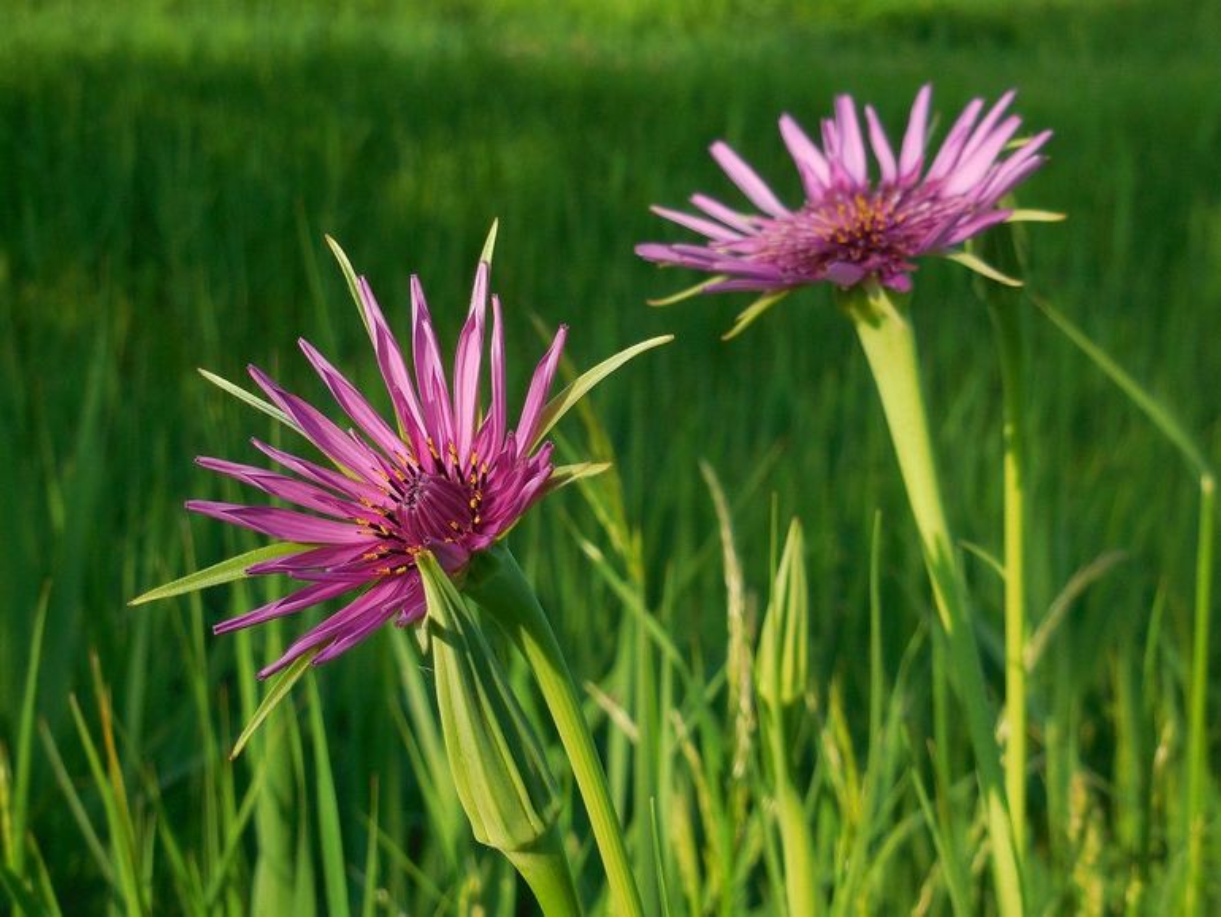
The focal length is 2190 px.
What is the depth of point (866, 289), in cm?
28.4
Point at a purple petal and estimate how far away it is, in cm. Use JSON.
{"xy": [470, 362], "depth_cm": 22.8}
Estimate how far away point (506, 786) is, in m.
0.211
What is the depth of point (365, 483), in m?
0.238
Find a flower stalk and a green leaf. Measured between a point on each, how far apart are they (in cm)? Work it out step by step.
Flower stalk: pixel (1014, 510), depth ≈ 28.0 cm
Green leaf: pixel (1131, 389), depth ≈ 28.5 cm
Gap across the image ≈ 2.2 cm
Depth gap = 28.5 − 28.0 = 0.5 cm
Distance = √(gap across the image² + depth gap²) = √(2.2² + 0.5²) = 2.3 cm
